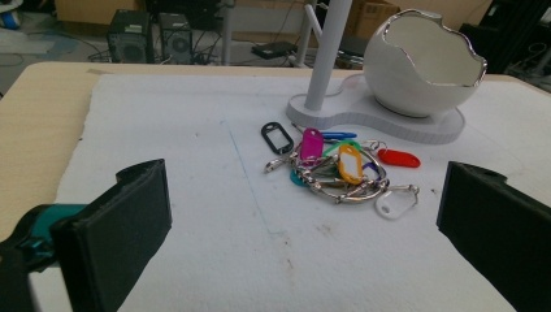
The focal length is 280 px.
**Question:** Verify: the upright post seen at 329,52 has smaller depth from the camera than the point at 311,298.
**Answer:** no

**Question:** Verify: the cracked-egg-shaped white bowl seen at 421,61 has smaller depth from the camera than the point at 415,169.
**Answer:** no

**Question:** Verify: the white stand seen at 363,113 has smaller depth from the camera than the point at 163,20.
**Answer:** yes

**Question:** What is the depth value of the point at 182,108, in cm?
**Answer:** 30.9 cm

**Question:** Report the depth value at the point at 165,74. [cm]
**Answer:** 36.5 cm

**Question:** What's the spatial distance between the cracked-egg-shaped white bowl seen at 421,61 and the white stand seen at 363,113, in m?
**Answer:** 0.135 m

